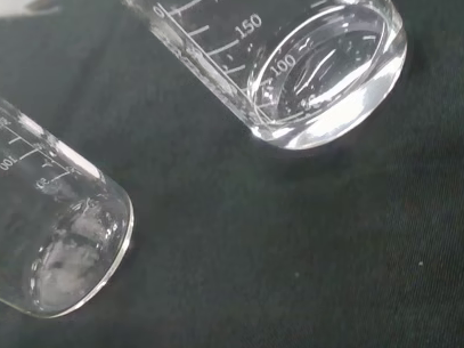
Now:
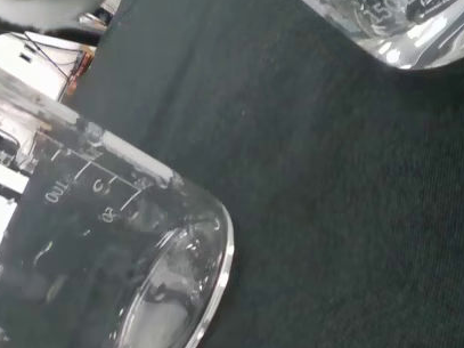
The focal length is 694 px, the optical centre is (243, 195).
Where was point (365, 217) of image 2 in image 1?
[223, 234]
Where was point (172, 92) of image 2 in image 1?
[83, 71]
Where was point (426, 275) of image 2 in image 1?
[251, 279]
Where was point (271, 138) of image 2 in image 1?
[168, 154]
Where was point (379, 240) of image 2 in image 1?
[229, 251]
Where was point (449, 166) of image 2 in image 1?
[274, 219]
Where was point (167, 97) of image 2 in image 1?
[77, 72]
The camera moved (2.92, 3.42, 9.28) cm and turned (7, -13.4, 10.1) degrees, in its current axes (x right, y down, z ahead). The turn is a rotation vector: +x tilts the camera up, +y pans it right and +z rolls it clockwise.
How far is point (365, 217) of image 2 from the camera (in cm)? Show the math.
In image 1: (223, 234)
Lens distortion: small
Corrected for the turn = (223, 234) rotated by (-7, 13.4, -10.1) degrees = (403, 310)
Disparity in y = 310 - 217 = 93 px
Pixels from centre = 310 - 195 = 115 px
Depth = (focal length * move down - pixels from centre * move ahead) / disparity = (694 * 3.42 - 115 * 9.28) / 93 = (2373.48 - 1067.2) / 93 = 1306.28 / 93 = 14.0 cm
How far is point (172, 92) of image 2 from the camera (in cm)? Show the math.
In image 1: (83, 71)
Lens distortion: small
Corrected for the turn = (83, 71) rotated by (-7, 13.4, -10.1) degrees = (237, 174)
Disparity in y = 174 - 92 = 82 px
Pixels from centre = 174 - 195 = -21 px
Depth = (focal length * move down - pixels from centre * move ahead) / disparity = (694 * 3.42 - (-21) * 9.28) / 82 = (2373.48 - (-194.88)) / 82 = 2568.36 / 82 = 31.3 cm
